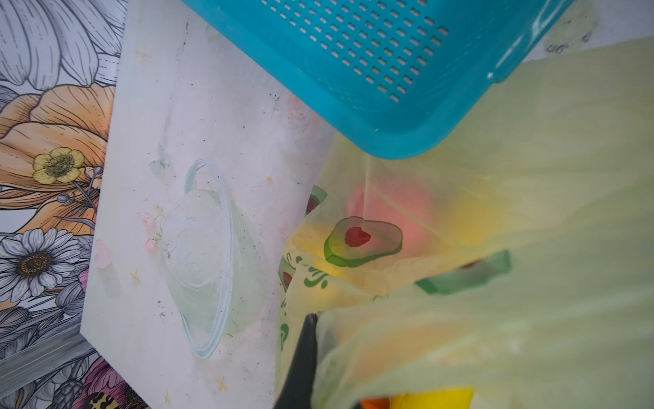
Query: I'd like to know how much farther the point at (239,134) is than the point at (584,15) from where the camera is.
Result: 118 mm
